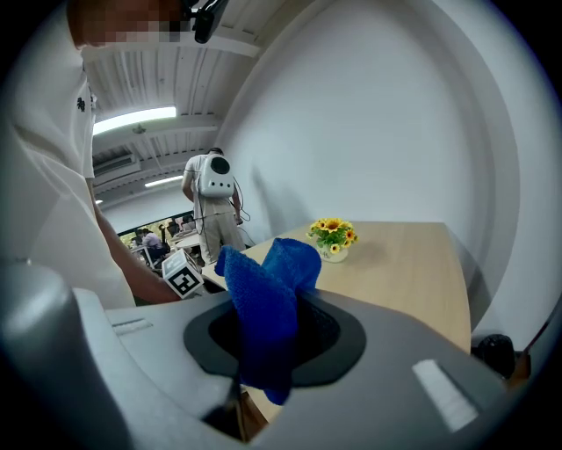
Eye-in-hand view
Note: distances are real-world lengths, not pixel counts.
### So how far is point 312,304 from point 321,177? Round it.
109 cm

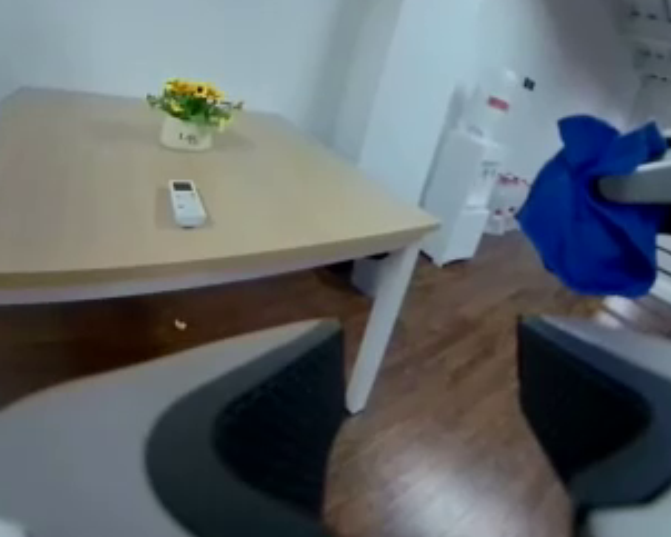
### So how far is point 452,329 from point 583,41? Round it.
330 cm

